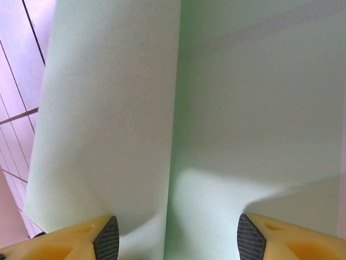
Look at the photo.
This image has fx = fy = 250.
Roughly how much farther back than point (273, 94) is point (215, 183)?
Answer:
Approx. 2.7 centimetres.
distance from camera to the paper at (255, 107)?
Answer:
Approx. 7.5 centimetres.
Say the depth of point (51, 179).
Answer:
Approx. 9.8 centimetres.
From this vantage point, how far off is point (183, 24)?
Answer:
Approx. 8.5 centimetres.
